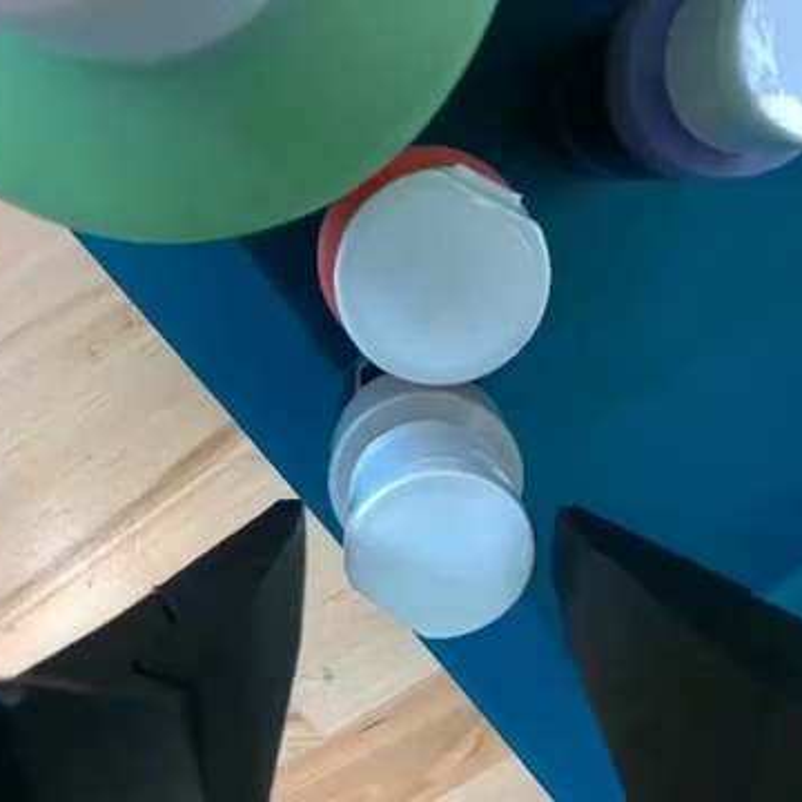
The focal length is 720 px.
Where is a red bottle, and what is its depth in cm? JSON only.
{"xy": [437, 263], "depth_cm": 8.9}
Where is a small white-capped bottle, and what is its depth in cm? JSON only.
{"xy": [428, 511], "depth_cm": 10.0}
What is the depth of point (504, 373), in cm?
19.8
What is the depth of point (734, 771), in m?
0.06
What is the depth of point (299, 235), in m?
0.18
